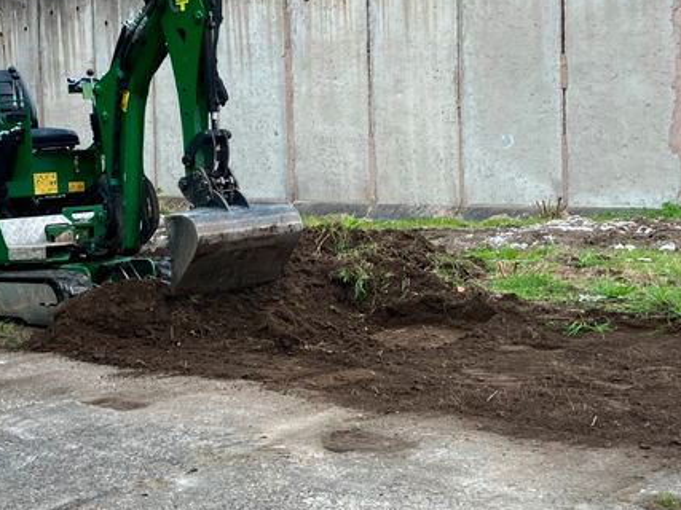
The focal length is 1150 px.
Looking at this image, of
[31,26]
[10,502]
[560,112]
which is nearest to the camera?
[10,502]

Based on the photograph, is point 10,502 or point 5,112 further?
point 5,112

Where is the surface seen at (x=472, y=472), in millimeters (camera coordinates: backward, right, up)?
(-4774, 537, -888)

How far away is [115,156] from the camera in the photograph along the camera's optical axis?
28.8 feet

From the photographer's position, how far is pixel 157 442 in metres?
5.31

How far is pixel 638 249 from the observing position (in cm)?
1043

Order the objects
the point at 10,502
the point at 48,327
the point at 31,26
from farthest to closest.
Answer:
1. the point at 31,26
2. the point at 48,327
3. the point at 10,502

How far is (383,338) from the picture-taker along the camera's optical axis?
7.65m

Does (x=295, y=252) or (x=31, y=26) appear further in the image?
(x=31, y=26)

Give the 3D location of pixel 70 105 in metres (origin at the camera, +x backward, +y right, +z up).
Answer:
(-19.45, -4.62, 2.56)

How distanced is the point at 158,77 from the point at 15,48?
3826mm

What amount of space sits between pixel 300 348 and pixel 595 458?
2.76 metres

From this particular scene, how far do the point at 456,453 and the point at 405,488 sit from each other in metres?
0.56

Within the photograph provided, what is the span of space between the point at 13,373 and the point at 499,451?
130 inches

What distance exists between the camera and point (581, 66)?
1382 cm

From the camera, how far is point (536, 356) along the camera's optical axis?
22.6 ft

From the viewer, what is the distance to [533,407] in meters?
5.72

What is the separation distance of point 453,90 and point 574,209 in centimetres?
229

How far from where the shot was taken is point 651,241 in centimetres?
1089

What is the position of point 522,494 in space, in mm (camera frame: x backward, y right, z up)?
(-4467, 689, -913)

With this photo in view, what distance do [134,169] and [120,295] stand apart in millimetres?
1504

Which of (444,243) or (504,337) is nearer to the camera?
(504,337)

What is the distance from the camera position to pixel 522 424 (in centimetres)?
550
